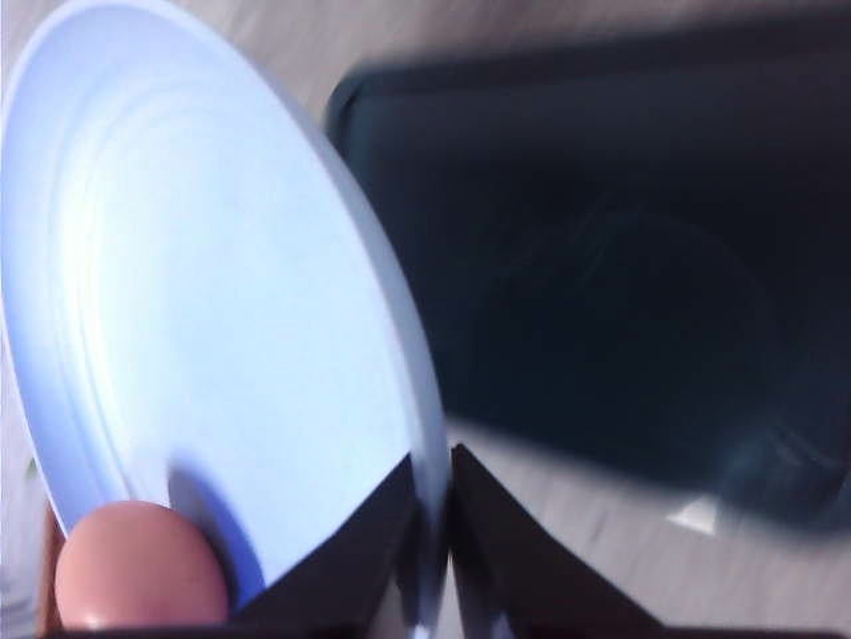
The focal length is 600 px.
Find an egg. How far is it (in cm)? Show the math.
Pixel: (137, 566)
Opposite edges: (56, 567), (216, 561)
Span in the image = √((216 - 56)² + (567 - 561)²) = 160 px
Physical span ≈ 4.7 cm
Distance = focal length · physical span / span in the image = 600 · 4.7 / 160 = 17.6 cm
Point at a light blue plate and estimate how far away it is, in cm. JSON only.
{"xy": [214, 333], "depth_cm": 17.1}
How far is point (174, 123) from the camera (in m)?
0.152
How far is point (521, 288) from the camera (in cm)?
24.4
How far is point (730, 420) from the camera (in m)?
0.198
